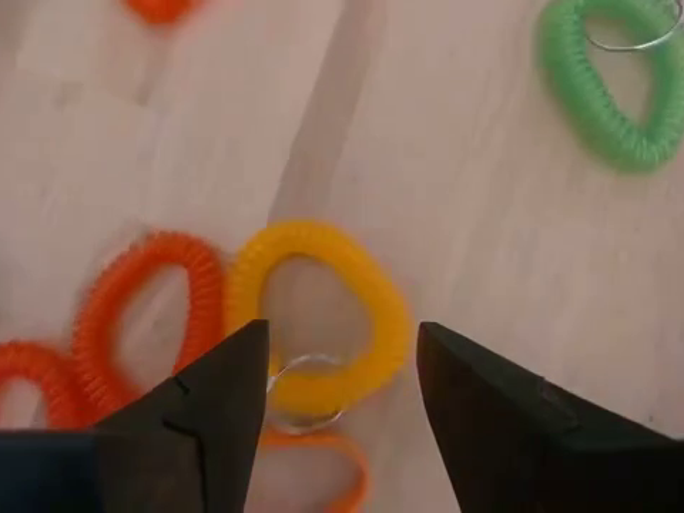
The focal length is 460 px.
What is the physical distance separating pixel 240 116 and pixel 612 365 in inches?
5.08

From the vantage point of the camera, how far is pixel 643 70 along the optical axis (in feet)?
0.468

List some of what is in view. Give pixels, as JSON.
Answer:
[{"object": "yellow coil band", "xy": [319, 308]}, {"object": "green coil band", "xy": [617, 86]}, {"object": "orange coil band", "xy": [141, 321]}]

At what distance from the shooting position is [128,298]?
0.131 meters

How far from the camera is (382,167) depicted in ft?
0.451

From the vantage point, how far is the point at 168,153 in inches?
5.34

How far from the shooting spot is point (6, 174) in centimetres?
13.3

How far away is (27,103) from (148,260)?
2.53 inches

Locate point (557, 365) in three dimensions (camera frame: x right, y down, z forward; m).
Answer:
(0.060, 0.031, 0.134)

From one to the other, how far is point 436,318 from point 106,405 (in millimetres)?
95

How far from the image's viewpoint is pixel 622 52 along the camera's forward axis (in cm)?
14.3

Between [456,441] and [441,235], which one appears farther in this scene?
[441,235]

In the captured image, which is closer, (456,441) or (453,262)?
(456,441)

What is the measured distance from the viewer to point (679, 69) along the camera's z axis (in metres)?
0.139

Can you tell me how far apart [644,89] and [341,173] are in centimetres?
9.3

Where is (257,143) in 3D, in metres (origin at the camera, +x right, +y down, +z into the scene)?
(-0.025, -0.034, 0.137)

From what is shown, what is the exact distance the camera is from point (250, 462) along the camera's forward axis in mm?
86
